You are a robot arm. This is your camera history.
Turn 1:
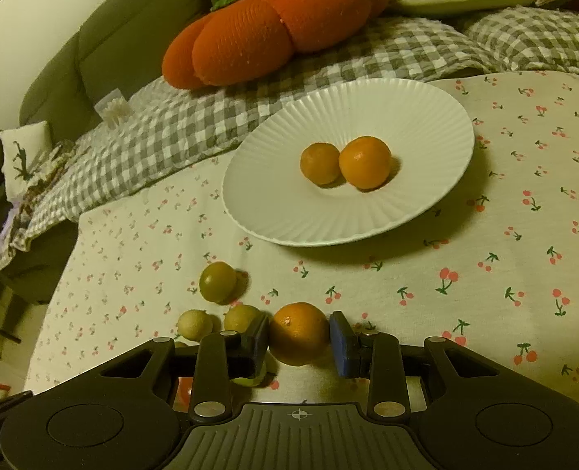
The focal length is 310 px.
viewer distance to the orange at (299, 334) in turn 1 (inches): 5.0
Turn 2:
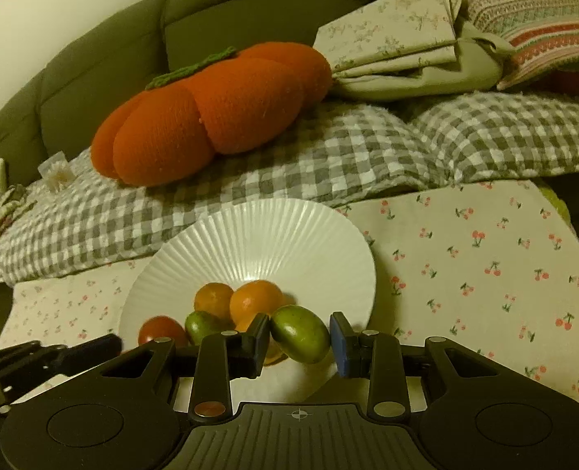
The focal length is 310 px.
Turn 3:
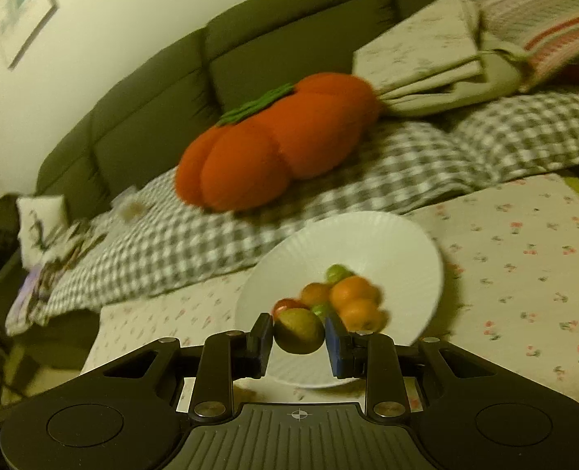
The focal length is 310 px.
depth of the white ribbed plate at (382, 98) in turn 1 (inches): 10.6
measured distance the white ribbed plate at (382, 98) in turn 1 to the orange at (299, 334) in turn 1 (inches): 9.5
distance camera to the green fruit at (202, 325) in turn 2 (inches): 8.0
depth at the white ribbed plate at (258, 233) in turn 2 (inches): 11.3
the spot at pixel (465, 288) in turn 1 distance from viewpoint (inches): 6.3
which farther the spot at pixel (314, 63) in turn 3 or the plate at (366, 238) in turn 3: spot at pixel (314, 63) in turn 3
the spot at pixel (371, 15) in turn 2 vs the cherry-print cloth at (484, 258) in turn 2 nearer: cherry-print cloth at (484, 258) in turn 2
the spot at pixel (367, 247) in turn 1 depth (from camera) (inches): 8.2
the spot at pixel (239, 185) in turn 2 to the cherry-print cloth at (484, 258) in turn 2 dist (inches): 10.2
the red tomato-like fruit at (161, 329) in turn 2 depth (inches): 7.6
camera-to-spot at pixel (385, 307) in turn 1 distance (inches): 6.9
